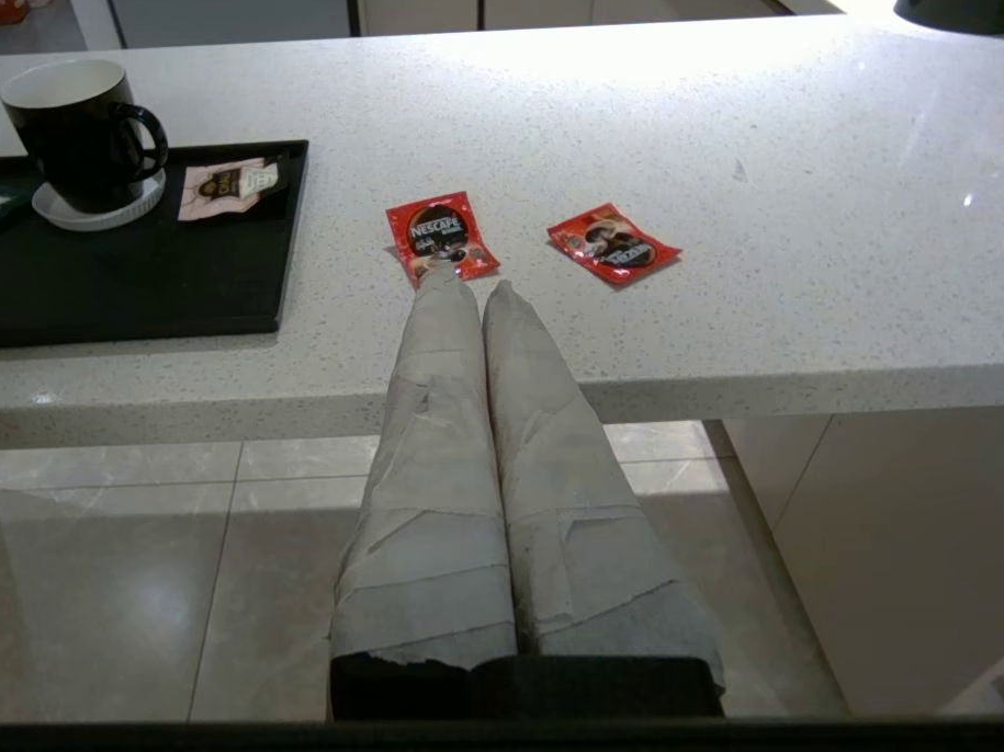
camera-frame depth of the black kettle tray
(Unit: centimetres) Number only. 50.9
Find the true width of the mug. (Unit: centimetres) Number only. 8.7
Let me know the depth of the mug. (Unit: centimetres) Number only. 50.3
